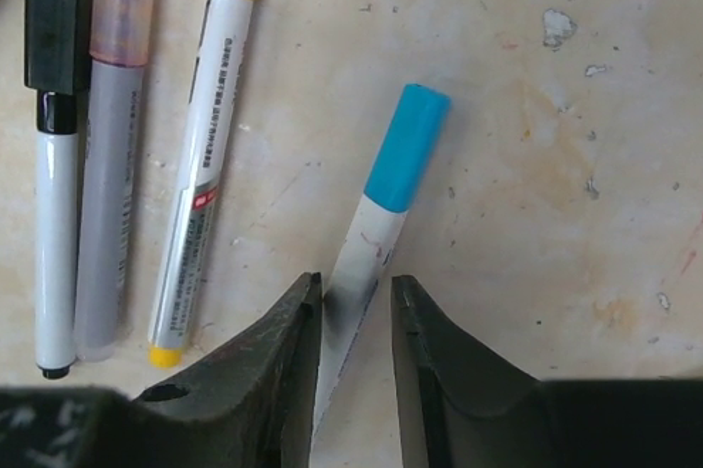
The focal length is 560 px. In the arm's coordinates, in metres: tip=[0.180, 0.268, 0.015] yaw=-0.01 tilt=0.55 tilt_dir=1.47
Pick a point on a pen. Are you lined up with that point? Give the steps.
Pen: pixel (367, 254)
Spot straight below the gripper: (358, 279)
Gap right in the picture: about 0.003 m
Gap up in the picture: about 0.010 m
Picture right, in the arm's axes = (cos(yaw), sin(yaw)) = (cos(-0.01), sin(-0.01)) = (1.000, -0.010)
Picture up, in the arm's axes = (-sin(yaw), cos(yaw)) = (0.010, 1.000)
Move = gap right * picture right + gap up * picture up = 0.003 * (1.000, -0.010) + 0.010 * (0.010, 1.000) = (0.003, 0.010) m
New position = tip + move = (0.180, 0.268) + (0.003, 0.010) = (0.183, 0.278) m
Length of the move = sqrt(0.003^2 + 0.010^2) = 0.010 m
Lined up (within 0.02 m)? 0.010 < 0.02, so yes
